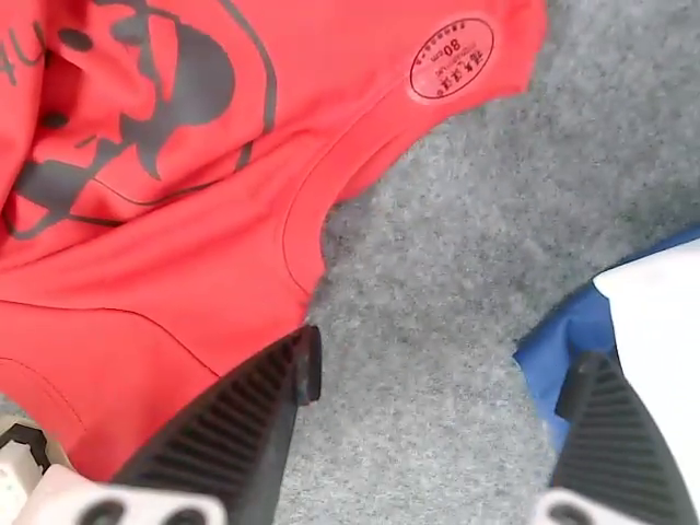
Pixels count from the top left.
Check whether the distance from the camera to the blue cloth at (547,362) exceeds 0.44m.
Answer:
no
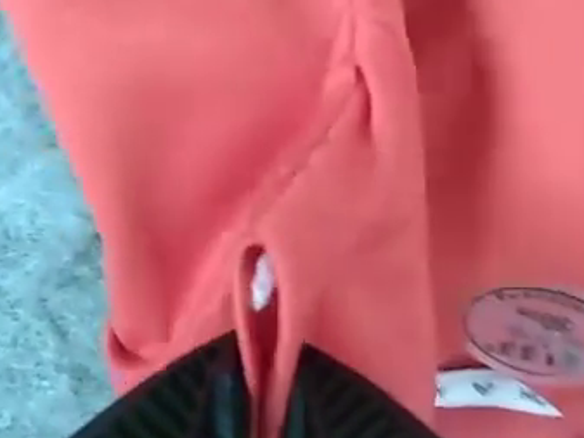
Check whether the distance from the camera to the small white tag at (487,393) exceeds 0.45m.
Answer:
no
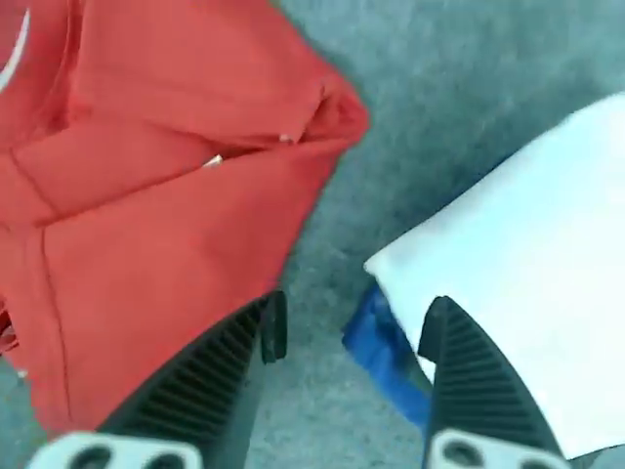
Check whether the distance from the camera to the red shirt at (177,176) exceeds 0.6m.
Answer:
no
